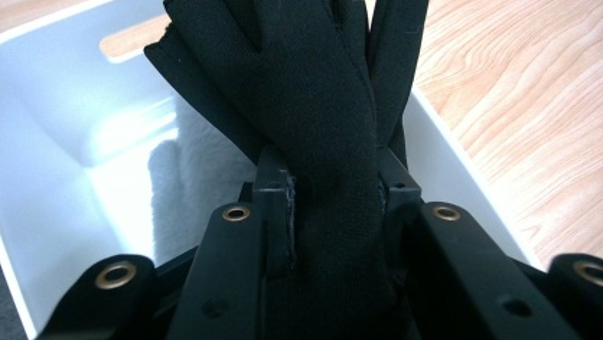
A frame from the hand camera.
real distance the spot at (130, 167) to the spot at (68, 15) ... 4.3 in
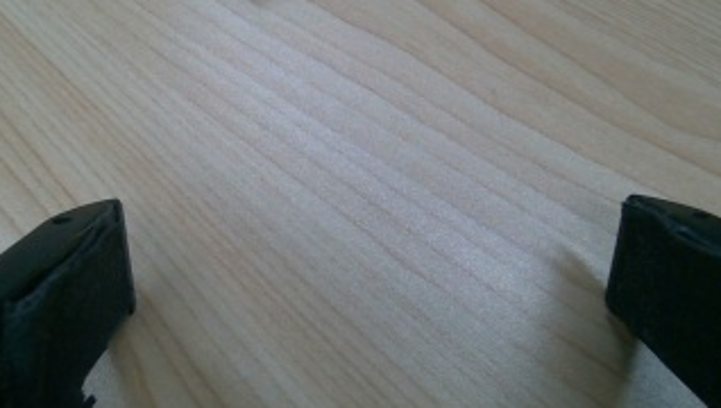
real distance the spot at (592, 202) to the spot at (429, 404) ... 2.2 in
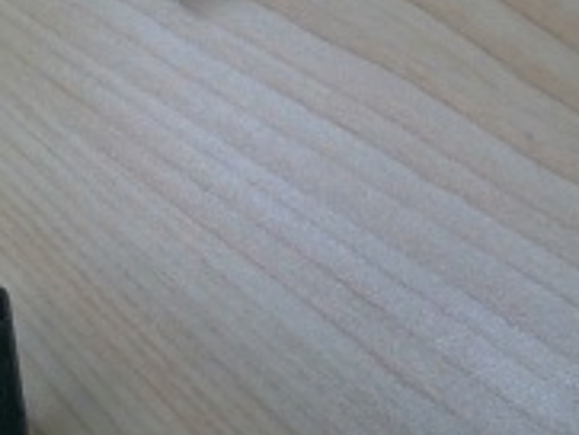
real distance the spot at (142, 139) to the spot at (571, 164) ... 2.9 in
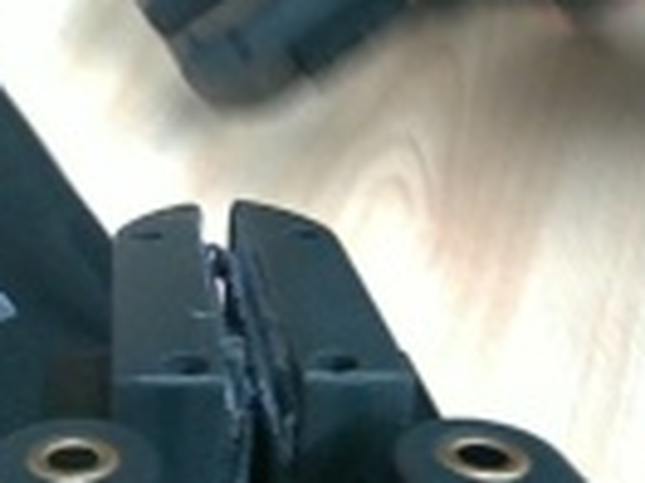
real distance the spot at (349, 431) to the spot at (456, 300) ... 5.7 in
